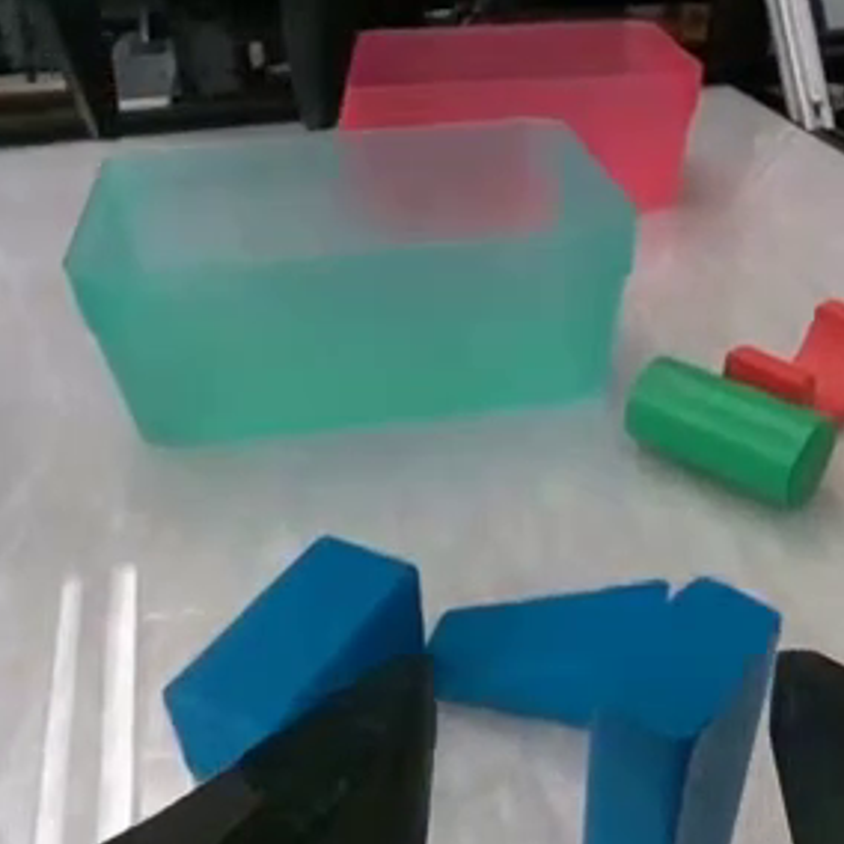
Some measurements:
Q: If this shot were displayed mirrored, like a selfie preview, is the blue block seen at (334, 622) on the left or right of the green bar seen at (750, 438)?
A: right
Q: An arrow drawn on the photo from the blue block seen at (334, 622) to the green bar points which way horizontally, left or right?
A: right
